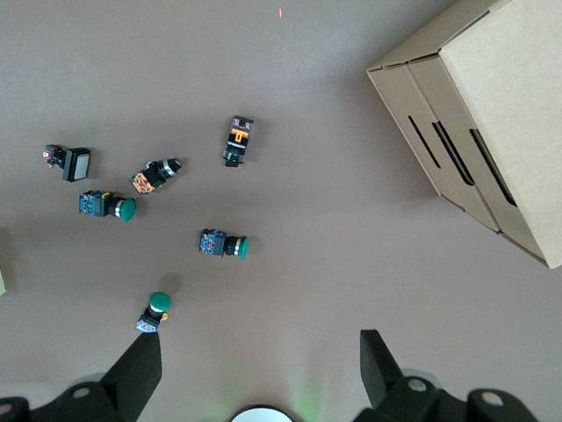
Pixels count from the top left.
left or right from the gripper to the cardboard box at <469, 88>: Right.
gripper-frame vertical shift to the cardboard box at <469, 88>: 14.7 cm up.
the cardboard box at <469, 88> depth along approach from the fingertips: 12.9 cm.
